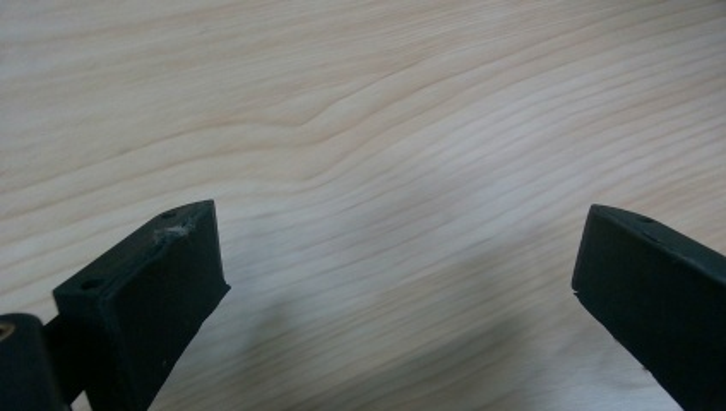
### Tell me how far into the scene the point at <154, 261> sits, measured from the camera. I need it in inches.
About 2.5in.

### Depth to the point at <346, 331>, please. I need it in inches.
About 4.4in.

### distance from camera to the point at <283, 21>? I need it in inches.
About 6.9in.

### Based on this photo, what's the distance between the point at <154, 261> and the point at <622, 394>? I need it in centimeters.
About 12.1cm.

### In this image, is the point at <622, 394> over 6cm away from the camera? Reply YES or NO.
YES.

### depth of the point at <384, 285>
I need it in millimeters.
About 117mm.

